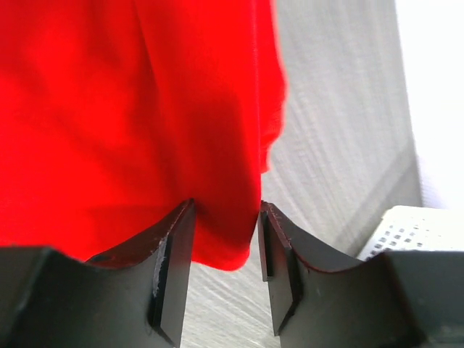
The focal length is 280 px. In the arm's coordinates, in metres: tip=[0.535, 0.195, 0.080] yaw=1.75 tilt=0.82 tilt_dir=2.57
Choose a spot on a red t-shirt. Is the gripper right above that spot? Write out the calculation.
Red t-shirt: pixel (141, 105)
Where the gripper would land: (213, 199)
Offset right in the image ≈ -0.025 m
Offset up in the image ≈ 0.050 m
Image right, in the arm's axes = (cos(yaw), sin(yaw)) = (cos(1.75), sin(1.75)) = (-0.178, 0.984)
Image up, in the arm's axes = (-sin(yaw), cos(yaw)) = (-0.984, -0.178)
Move = offset right × image right + offset up × image up = -0.025 × (-0.178, 0.984) + 0.050 × (-0.984, -0.178) = (-0.045, -0.034) m
Goal = tip + move = (0.535, 0.195) + (-0.045, -0.034) = (0.490, 0.161) m
Distance to move = √((-0.045)² + (-0.034)²) = 0.056 m
Lined up (within 0.02 m)? 0.056 ≥ 0.02, so no
